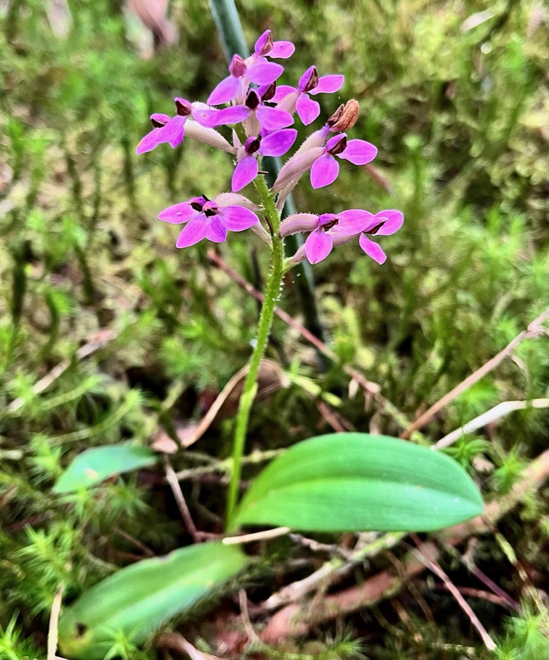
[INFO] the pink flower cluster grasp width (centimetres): 6
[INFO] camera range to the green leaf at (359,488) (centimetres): 22
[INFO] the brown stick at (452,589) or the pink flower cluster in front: pink flower cluster
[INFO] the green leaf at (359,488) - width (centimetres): 3
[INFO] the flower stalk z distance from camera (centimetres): 22
